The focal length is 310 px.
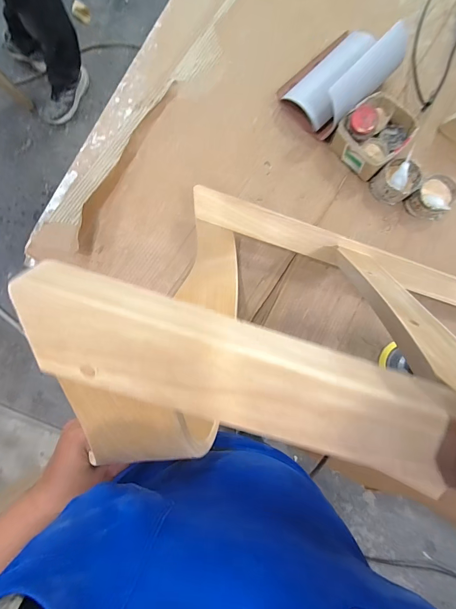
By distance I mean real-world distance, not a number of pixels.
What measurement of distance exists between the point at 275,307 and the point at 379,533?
1.183 meters

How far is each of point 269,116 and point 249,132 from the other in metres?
0.062

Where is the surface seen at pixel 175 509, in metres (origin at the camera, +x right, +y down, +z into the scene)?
(-0.037, 0.143, 0.217)

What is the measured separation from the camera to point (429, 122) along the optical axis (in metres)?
0.742

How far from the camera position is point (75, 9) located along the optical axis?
4.746 ft

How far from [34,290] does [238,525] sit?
20.7cm

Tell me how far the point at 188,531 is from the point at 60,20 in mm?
1584

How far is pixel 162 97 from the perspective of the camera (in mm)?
735

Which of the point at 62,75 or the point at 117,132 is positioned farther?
the point at 62,75

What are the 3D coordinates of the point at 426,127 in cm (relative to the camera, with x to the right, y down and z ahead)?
(47.5, -42.4, 74.4)

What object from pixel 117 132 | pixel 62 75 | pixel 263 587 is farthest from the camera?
pixel 62 75

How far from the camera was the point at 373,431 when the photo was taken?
0.190m

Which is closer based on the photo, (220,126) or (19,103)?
(220,126)

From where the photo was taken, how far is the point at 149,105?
0.735m

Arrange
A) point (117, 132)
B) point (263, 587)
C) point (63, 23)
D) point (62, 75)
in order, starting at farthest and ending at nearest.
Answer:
point (62, 75)
point (63, 23)
point (117, 132)
point (263, 587)

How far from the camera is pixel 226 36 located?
29.85 inches

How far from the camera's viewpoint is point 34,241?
2.266 feet

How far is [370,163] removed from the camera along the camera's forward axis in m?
0.650

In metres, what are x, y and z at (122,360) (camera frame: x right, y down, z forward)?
(-0.060, 0.032, 0.178)

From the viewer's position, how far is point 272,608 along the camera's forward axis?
0.172 metres

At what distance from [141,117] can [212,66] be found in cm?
21.1

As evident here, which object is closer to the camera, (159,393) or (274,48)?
(159,393)

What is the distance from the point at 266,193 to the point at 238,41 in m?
0.396
